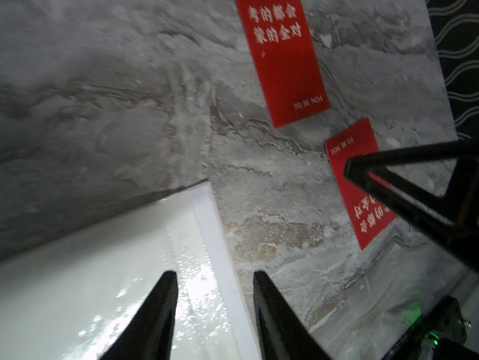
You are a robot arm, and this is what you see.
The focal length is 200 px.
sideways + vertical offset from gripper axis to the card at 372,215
8.5 inches to the right and 3.6 inches down
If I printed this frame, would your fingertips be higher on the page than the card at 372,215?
no
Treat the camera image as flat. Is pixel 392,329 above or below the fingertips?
below
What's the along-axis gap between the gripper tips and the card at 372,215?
approx. 6.3 inches
